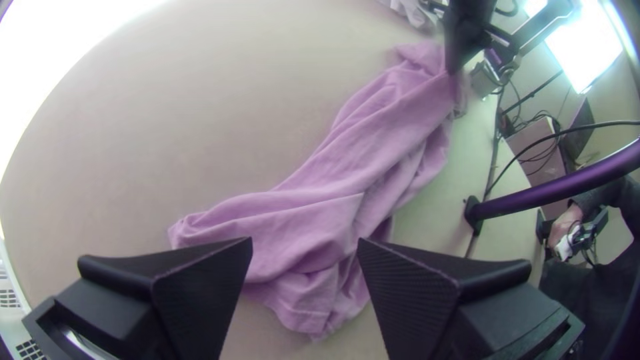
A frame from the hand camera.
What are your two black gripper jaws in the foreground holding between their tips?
Nothing visible
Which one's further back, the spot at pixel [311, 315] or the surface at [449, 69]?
The surface at [449, 69].
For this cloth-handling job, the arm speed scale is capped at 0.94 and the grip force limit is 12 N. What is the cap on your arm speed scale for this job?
The arm speed scale is capped at 0.94.
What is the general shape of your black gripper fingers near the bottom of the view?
Tapered wedges
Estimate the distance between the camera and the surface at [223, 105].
~0.258 m.
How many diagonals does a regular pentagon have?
Five
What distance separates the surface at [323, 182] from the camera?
~0.238 m.
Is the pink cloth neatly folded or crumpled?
The pink cloth is crumpled.
